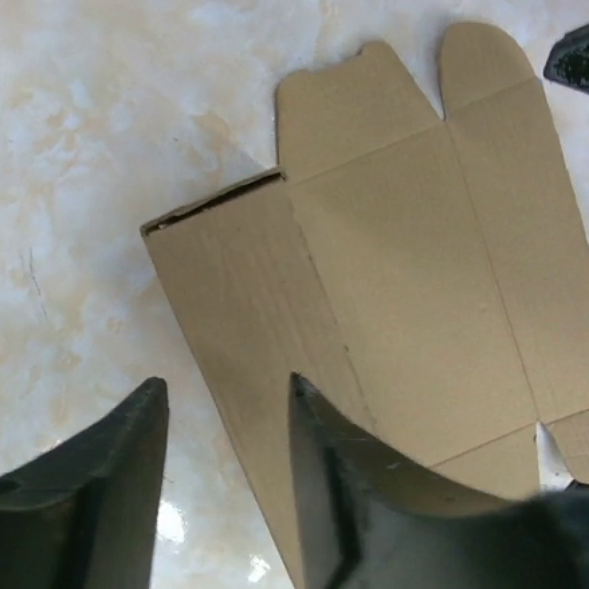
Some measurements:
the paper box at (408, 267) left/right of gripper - right
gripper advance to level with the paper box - 12 cm
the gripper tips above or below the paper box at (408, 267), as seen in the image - below
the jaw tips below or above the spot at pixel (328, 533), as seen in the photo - above
